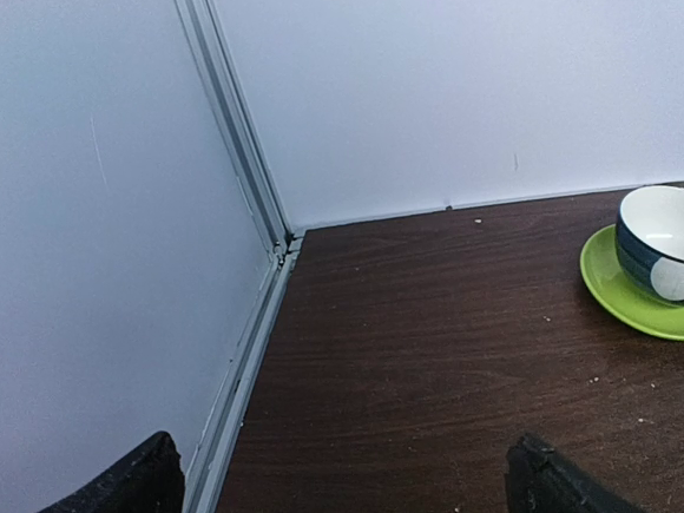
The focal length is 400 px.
Q: Would the green saucer at (653, 317) remain out ahead of the end effector after it moves 7.8 cm forward?
A: yes
Q: quick check: the green saucer at (653, 317) left or right of the tool tip
A: right
